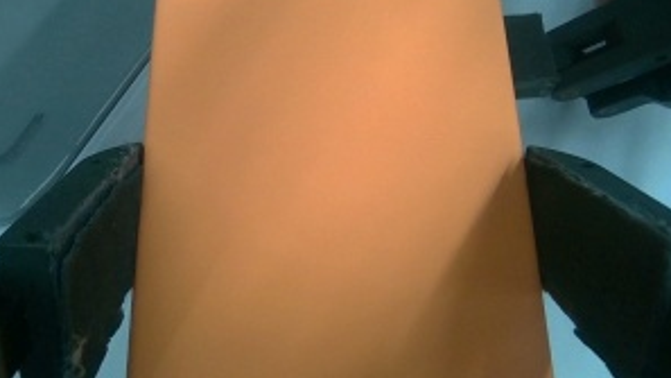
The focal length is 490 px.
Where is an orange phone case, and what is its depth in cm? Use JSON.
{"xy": [337, 295], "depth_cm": 8.5}
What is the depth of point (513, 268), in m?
0.09
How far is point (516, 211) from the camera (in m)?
0.09
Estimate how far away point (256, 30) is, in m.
0.10
